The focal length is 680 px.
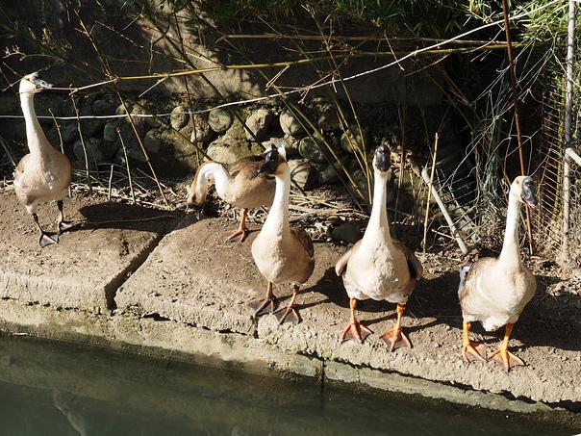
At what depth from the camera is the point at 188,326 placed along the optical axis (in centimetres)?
495

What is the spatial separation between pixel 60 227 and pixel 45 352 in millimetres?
1136

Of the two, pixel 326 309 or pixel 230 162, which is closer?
pixel 326 309

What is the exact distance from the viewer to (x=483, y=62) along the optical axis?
5.98 meters

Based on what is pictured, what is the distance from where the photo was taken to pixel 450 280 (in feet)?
17.4

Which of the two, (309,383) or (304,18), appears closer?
(309,383)

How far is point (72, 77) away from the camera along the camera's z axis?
687cm

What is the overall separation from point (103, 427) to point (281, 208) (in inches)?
77.0

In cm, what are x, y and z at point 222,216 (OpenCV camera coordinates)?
(-63, -2, 626)

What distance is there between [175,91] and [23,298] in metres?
2.60

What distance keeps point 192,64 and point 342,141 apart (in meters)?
1.55

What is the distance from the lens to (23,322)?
5.27 meters

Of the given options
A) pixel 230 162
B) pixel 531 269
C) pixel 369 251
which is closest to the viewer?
pixel 369 251

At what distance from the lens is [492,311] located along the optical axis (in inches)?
171

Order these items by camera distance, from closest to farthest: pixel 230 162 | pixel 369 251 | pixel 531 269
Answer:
pixel 369 251, pixel 531 269, pixel 230 162

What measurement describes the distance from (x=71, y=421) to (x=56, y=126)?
3424 mm

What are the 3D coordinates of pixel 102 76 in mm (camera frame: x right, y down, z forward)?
(-1878, -1412, 6731)

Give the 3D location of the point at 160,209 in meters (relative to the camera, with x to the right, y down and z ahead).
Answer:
(-1.22, -0.08, 6.34)

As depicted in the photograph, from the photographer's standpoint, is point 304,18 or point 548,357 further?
point 304,18

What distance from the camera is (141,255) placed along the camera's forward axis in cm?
553

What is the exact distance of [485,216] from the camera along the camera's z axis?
565 centimetres

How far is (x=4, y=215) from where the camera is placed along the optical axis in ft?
20.1

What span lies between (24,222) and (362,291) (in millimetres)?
3241
